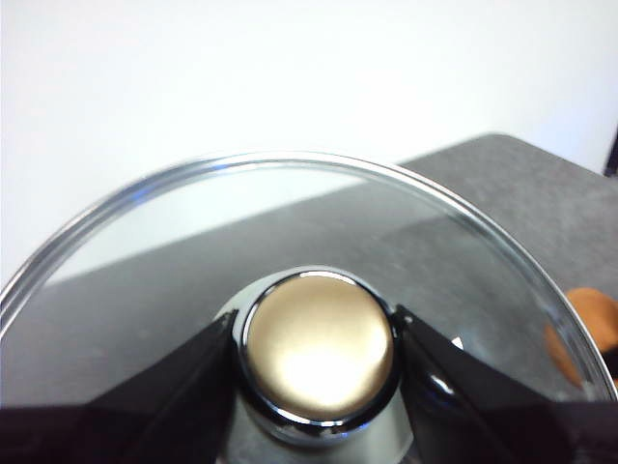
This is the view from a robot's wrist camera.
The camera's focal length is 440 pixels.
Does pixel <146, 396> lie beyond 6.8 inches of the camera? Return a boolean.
false
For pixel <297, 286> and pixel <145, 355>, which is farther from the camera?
Pixel <145, 355> is farther.
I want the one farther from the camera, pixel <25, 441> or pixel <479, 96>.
Pixel <479, 96>, it's more distant.
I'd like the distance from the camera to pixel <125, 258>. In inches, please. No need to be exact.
The camera is 31 inches from pixel <125, 258>.
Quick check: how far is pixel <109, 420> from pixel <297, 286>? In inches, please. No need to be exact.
Straight line: 2 inches.
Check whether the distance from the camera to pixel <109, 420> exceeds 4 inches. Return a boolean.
false
